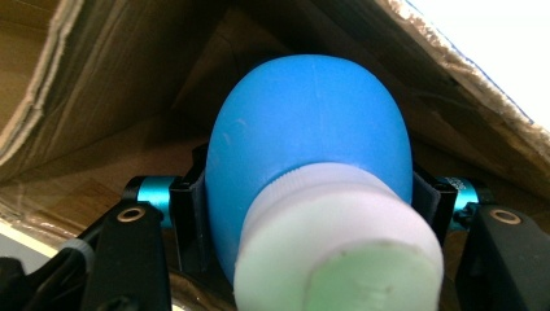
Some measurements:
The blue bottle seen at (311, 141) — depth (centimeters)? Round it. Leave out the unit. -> 8
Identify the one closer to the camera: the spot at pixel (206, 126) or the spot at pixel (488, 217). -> spot at pixel (488, 217)
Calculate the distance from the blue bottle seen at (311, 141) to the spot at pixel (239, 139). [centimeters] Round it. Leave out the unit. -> 2
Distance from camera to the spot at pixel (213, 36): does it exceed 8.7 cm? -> yes
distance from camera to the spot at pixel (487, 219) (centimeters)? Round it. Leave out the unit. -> 7
